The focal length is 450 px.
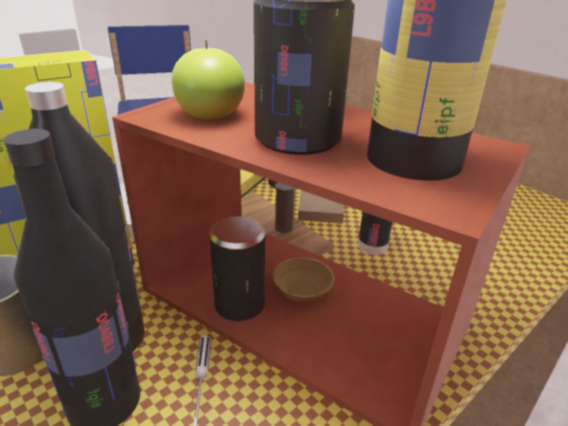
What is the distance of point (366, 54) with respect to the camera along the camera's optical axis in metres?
1.118

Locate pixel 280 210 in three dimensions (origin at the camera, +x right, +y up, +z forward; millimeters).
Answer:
(-7, 4, 737)

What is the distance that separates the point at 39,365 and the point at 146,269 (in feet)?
0.541

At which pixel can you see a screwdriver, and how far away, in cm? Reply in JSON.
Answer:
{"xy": [201, 367], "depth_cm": 50.2}

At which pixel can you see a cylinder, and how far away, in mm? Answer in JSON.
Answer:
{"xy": [284, 208], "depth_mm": 732}

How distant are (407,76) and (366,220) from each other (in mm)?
366

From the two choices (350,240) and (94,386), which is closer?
(94,386)

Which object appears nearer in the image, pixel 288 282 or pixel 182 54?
pixel 288 282

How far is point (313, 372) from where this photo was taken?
0.504 m

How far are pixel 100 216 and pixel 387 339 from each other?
360 mm

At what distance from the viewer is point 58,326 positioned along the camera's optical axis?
1.208 feet

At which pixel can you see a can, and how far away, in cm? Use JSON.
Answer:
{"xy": [238, 267], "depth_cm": 51.6}

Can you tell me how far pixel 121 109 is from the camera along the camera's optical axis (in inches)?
93.91

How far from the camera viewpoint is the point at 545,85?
843 mm

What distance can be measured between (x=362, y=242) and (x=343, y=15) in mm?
417

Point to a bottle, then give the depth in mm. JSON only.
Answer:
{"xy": [70, 293], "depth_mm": 356}

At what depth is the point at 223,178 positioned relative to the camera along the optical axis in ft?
2.232

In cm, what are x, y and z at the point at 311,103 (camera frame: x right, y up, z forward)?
(2.4, 9.6, 39.0)

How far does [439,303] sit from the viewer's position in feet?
2.036

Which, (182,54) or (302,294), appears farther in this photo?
(182,54)

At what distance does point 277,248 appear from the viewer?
0.702m
